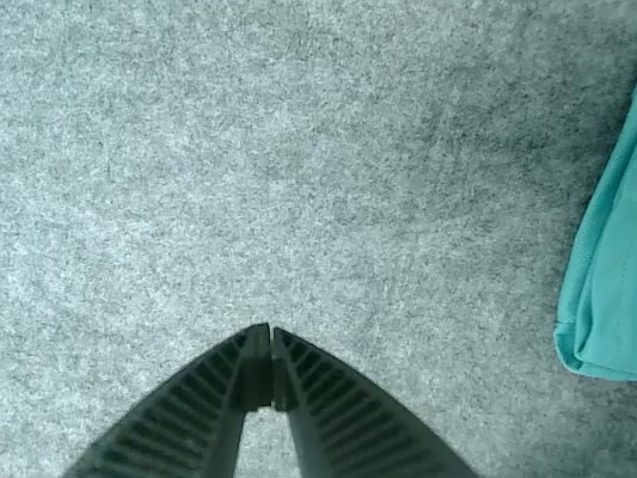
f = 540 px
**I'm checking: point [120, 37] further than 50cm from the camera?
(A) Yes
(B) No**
(B)

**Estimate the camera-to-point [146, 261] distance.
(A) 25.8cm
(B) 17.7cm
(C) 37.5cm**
(A)

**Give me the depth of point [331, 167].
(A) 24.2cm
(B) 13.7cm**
(A)

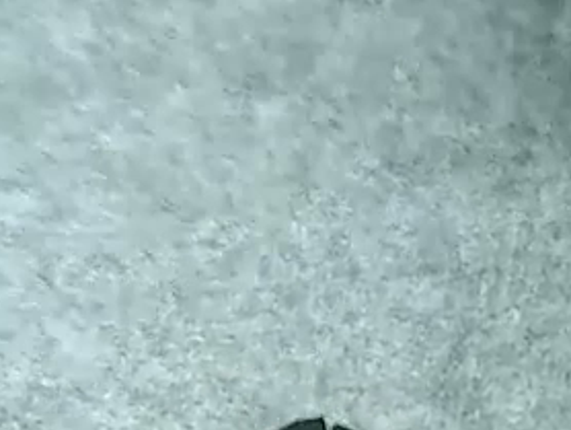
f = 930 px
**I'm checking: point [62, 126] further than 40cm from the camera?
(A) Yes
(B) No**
(B)

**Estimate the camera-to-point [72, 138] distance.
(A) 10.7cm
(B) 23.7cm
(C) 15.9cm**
(B)

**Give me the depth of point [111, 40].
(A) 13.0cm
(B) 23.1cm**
(B)

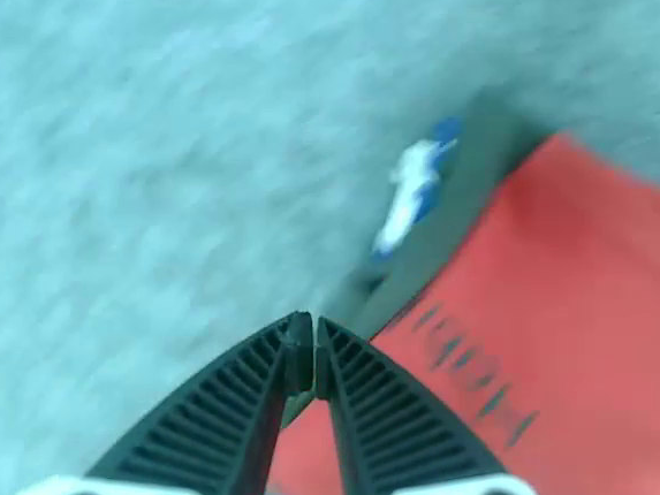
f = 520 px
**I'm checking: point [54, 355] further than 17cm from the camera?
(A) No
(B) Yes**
(B)

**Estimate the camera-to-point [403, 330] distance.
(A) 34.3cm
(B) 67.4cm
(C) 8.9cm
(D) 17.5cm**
(D)

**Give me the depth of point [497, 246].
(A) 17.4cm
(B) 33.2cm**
(A)

